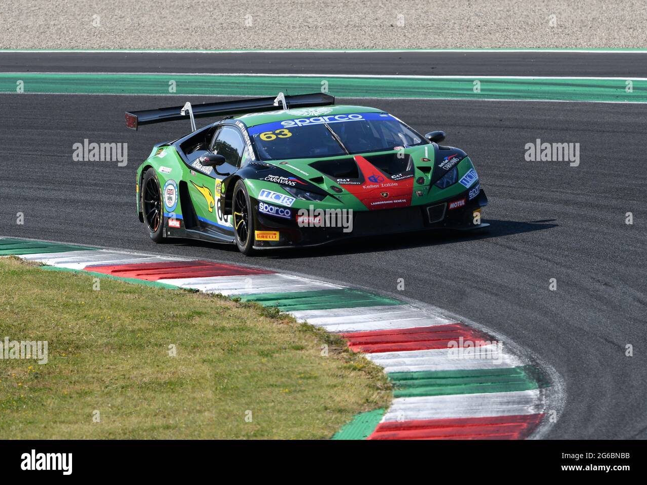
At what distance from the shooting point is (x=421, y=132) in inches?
1343

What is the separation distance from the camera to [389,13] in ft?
204

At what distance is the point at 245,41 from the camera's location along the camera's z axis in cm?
6000

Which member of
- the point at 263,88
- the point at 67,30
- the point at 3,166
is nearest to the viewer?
the point at 3,166

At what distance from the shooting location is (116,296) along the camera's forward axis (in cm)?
1830

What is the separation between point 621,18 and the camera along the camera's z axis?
55243 mm

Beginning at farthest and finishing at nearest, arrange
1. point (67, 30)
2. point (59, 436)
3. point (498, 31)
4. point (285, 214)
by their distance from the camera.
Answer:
point (67, 30), point (498, 31), point (285, 214), point (59, 436)

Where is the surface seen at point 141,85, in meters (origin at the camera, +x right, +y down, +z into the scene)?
(-4.06, -3.51, 47.16)

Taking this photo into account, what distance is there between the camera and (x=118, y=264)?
21.9 meters

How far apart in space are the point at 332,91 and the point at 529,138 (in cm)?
1140

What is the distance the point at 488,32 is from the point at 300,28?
744cm

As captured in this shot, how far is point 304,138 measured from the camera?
21797mm

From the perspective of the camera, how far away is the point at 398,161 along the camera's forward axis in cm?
2114

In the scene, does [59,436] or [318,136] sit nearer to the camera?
[59,436]

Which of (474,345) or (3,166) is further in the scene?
(3,166)

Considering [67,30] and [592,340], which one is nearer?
[592,340]

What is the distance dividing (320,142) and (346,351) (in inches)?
283

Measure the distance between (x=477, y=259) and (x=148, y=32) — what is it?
4613 cm

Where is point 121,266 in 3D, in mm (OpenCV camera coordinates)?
(-2079, 242, 21689)

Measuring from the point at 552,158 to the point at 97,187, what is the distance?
6.50m

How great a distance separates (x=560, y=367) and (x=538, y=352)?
0.67m

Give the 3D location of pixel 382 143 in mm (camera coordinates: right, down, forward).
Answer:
(617, -1032, 21968)
